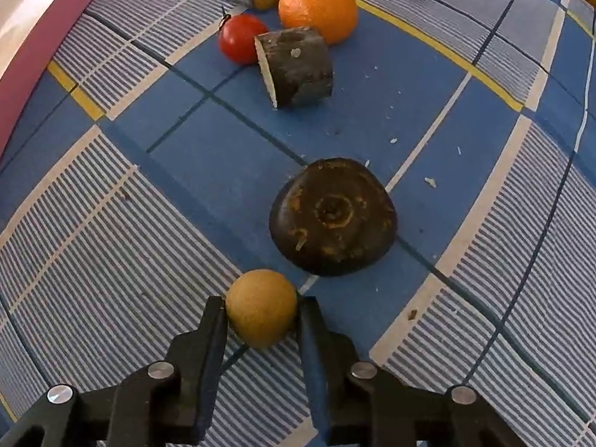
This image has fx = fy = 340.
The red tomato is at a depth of 14 cm.
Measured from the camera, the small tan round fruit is 10 cm away.
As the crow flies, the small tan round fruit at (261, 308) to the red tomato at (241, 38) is 12 cm.
